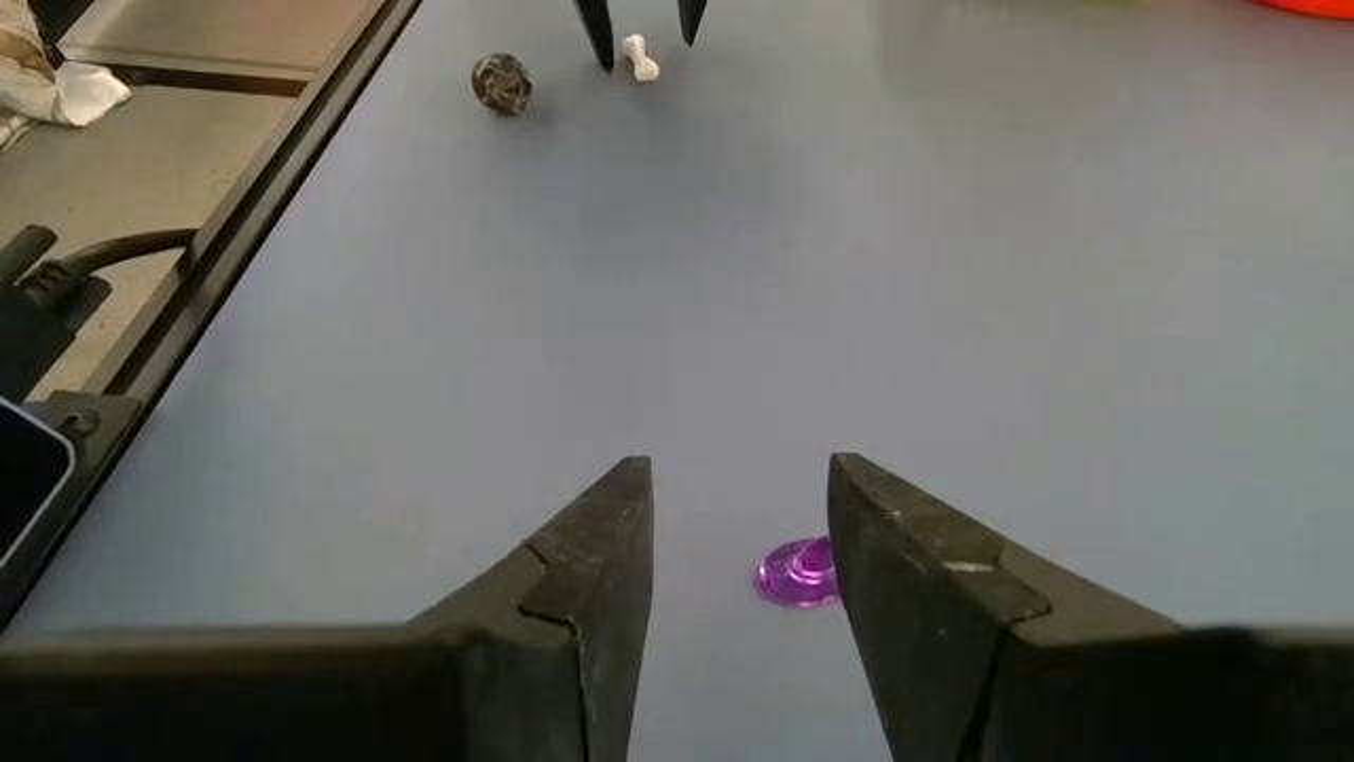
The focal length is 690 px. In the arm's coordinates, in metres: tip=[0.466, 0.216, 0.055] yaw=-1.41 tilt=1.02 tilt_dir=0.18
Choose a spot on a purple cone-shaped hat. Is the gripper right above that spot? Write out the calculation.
Purple cone-shaped hat: at (800, 572)
Where the gripper would land: (729, 601)
Error right in the picture ≈ 0.015 m
Error up in the picture ≈ 0.006 m
Picture right, in the arm's axes = (cos(yaw), sin(yaw)) = (cos(-1.41), sin(-1.41)) = (0.160, -0.987)
Picture up, in the arm's axes = (-sin(yaw), cos(yaw)) = (0.987, 0.160)
Move = error right · picture right + error up · picture up = 0.015 · (0.160, -0.987) + 0.006 · (0.987, 0.160) = (0.008, -0.014) m
Goal = tip + move = (0.466, 0.216) + (0.008, -0.014) = (0.474, 0.202) m
Length of the move = √(0.008² + (-0.014)²) = 0.016 m
Lined up (within 0.02 m)? 0.016 < 0.02, so yes
